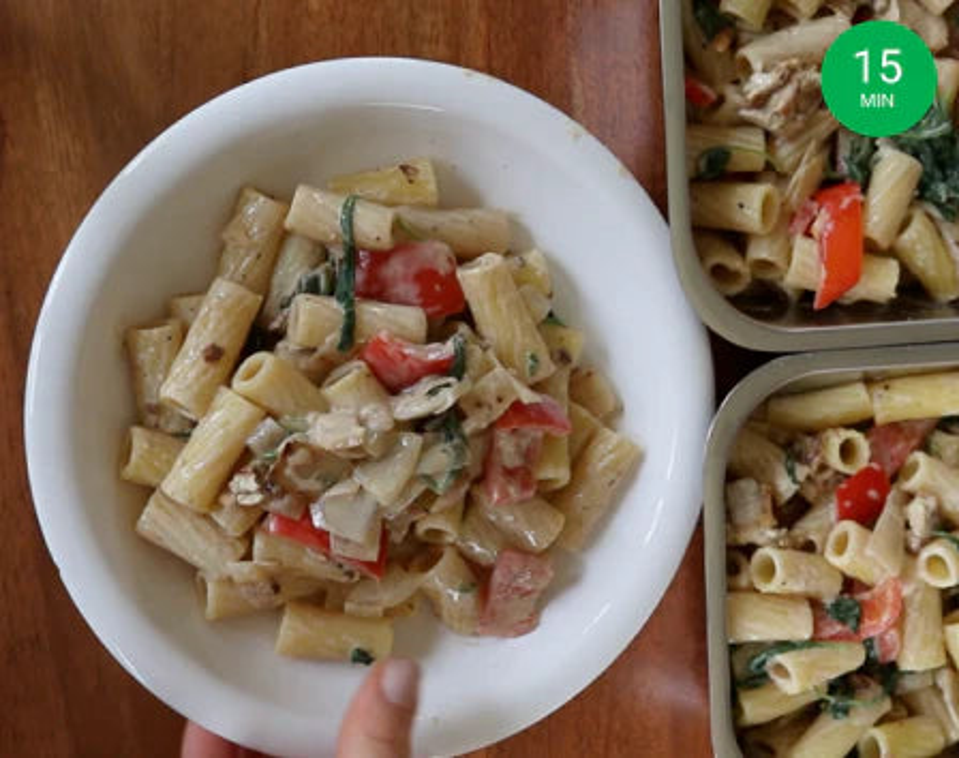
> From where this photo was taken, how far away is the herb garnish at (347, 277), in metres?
0.564
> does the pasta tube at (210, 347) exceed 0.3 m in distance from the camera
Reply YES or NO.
YES.
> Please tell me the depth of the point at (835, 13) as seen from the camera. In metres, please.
0.589
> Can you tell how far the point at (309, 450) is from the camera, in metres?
0.546
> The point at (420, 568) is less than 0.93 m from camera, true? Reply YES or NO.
YES.
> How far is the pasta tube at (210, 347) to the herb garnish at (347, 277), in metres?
0.049
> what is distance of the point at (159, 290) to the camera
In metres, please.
0.569
